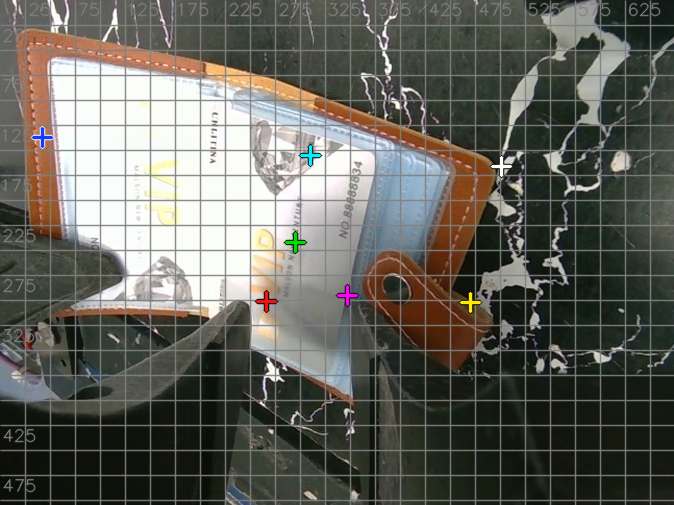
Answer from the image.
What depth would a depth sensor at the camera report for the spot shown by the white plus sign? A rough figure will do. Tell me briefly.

0.12 meters from the camera.

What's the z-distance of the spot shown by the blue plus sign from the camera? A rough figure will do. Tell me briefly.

The spot shown by the blue plus sign sits about 0.15 meters away.

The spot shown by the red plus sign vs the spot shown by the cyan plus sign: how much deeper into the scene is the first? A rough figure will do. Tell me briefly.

The spot shown by the red plus sign is farther by 0.03 meters.

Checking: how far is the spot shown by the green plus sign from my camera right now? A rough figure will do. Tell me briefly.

Close to 0.15 meters.

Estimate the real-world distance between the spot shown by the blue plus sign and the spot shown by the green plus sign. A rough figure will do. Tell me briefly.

That's roughly 0.09 meters.

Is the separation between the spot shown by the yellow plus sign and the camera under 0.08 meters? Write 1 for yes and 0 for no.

0

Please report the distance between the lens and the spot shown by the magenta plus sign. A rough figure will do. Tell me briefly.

Roughly 0.15 meters from the viewpoint.

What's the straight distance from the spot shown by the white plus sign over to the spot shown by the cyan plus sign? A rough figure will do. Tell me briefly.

Close to 0.05 meters.

